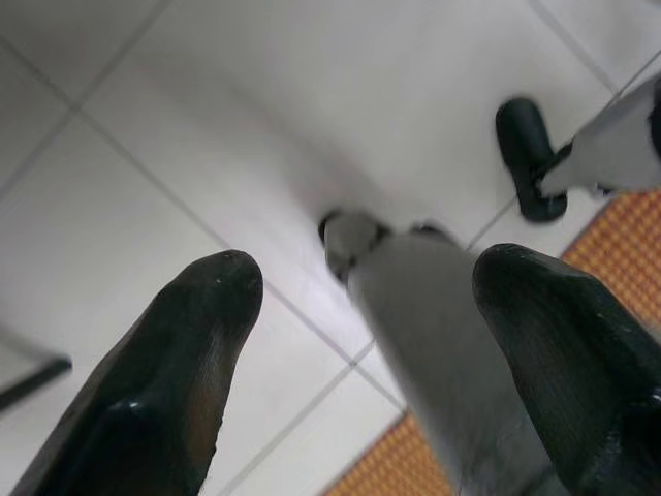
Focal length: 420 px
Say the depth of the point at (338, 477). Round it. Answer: 0.70 m
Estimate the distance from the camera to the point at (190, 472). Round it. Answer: 0.07 m
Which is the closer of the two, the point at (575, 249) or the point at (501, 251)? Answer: the point at (501, 251)
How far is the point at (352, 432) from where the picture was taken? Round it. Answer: 0.67 m
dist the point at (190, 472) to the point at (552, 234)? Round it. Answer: 0.67 m
